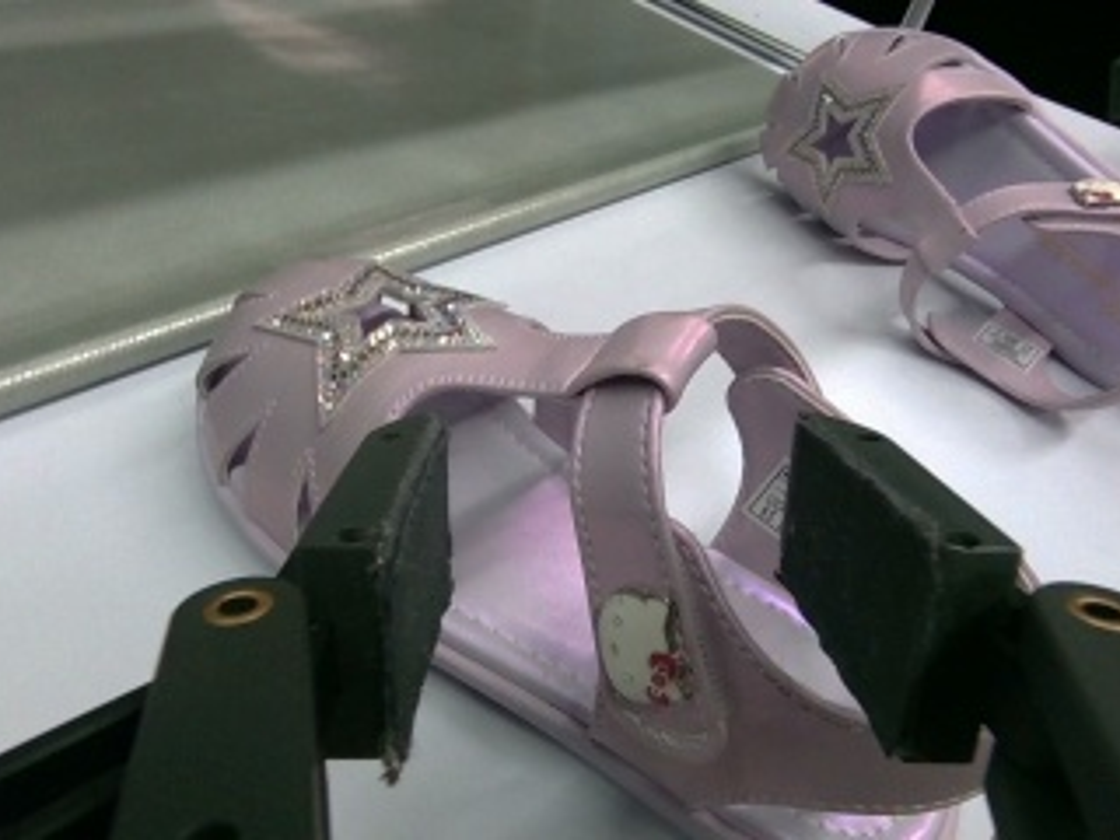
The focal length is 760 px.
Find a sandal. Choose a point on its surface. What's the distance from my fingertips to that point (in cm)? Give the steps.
Where the fingertips would meet: pixel (622, 463), depth: about 11.2 cm
Sandal: pixel (915, 148), depth: about 25.9 cm
Ahead = object depth - fingertip depth = 25.9 - 11.2 = 14.7 cm
Right of the fingertips: about 11.5 cm
Down from the fingertips: about -10.0 cm
Total distance = sqrt(ahead^2 + right^2 + down^2) = sqrt(14.7^2 + 11.5^2 + (-10.0)^2) = 21.2 cm
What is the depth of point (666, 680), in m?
0.11
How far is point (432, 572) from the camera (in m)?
0.09
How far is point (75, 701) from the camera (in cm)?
13.3
